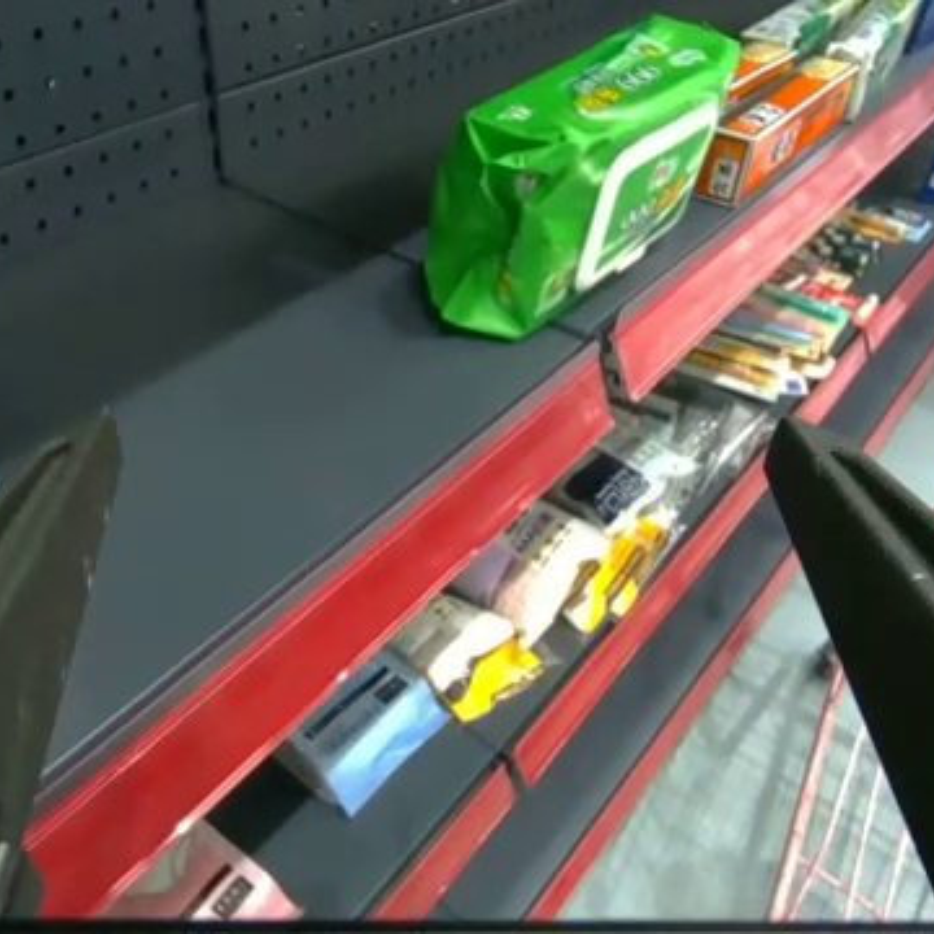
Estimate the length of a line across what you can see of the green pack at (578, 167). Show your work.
True size: about 21.3 cm
Edge pixels: (426, 274), (739, 56)
Apparent size = sqrt((739 - 426)^2 + (274 - 56)^2) = 381 px
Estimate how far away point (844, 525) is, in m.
0.109
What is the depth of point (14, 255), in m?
0.510
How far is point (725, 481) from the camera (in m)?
0.959
